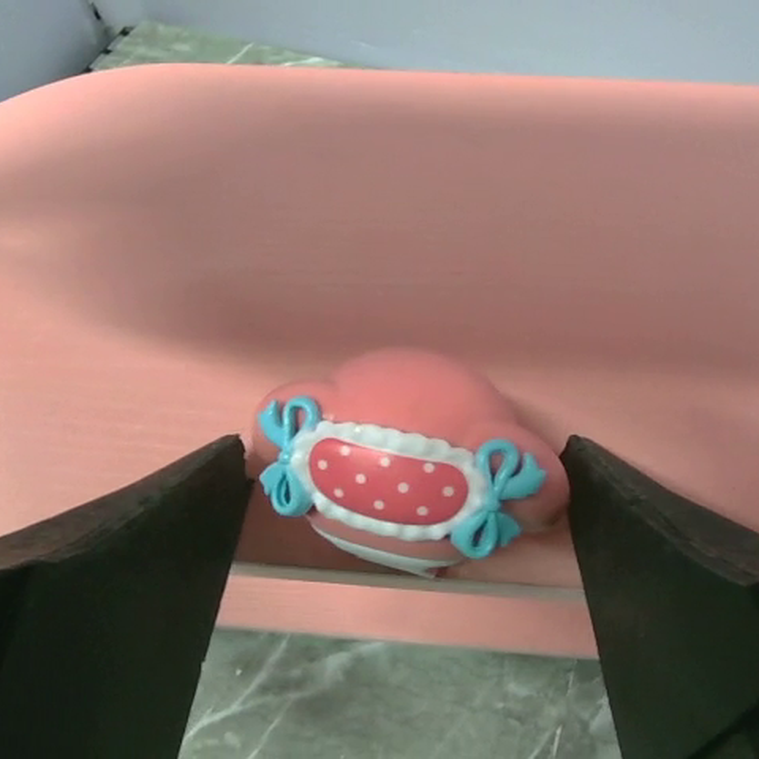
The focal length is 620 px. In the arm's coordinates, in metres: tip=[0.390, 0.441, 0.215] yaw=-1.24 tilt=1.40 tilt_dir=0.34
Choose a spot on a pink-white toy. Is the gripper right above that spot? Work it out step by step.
Pink-white toy: pixel (404, 457)
Spot straight below the gripper: (431, 593)
Offset right in the picture ≈ 0.005 m (measured in the arm's xy plane; from this camera angle, the point appears left of the landing spot)
Offset up in the picture ≈ -0.017 m (measured in the arm's xy plane; from this camera angle, the point appears above the landing spot)
Picture right, in the arm's axes = (cos(yaw), sin(yaw)) = (cos(-1.24), sin(-1.24)) = (0.325, -0.946)
Picture up, in the arm's axes = (-sin(yaw), cos(yaw)) = (0.946, 0.325)
Move = offset right × picture right + offset up × picture up = 0.005 × (0.325, -0.946) + (-0.017) × (0.946, 0.325) = (-0.014, -0.010) m
New position = tip + move = (0.390, 0.441) + (-0.014, -0.010) = (0.376, 0.431) m
Length of the move = √((-0.014)² + (-0.010)²) = 0.017 m
Lined up (within 0.02 m)? 0.017 < 0.02, so yes
